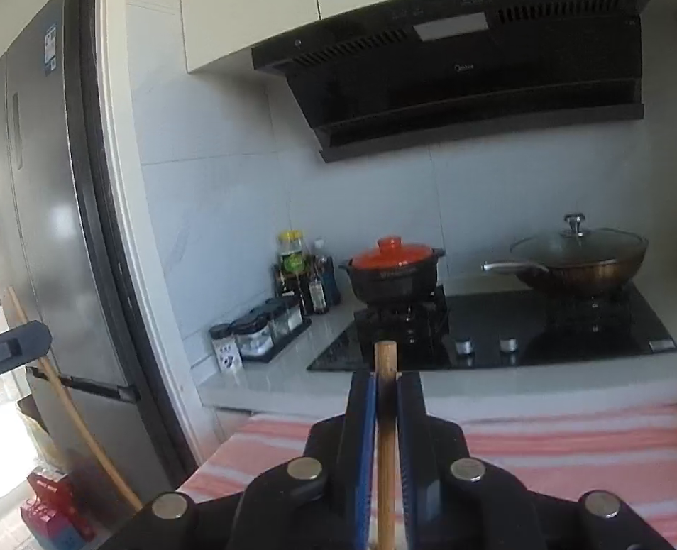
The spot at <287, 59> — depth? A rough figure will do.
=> 888 mm.
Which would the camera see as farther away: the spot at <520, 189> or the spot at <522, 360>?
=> The spot at <520, 189>.
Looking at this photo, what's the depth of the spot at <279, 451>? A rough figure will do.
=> 729 mm.
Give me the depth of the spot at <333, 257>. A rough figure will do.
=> 1368 mm.
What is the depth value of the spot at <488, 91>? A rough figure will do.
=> 941 mm.
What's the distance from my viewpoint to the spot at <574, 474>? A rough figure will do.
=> 496 mm.
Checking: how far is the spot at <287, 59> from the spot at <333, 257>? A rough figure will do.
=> 649 mm.
